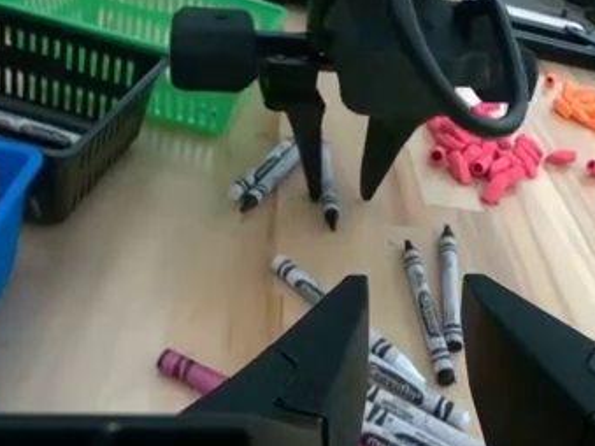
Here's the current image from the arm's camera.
[request] Robot self-check: advance 0.1 m in gripper direction; still short of the grey crayon seen at (446, 244)? Yes or no?
[reply] yes
[request] Robot self-check: advance 0.3 m in gripper direction; still short of the silvery crayon seen at (411, 257)? Yes or no?
[reply] no
[request] State whether the grey crayon seen at (446, 244) appears left or right of the gripper. Answer in a sentence.
[reply] The side of the gripper that the grey crayon seen at (446, 244) is on is the right.
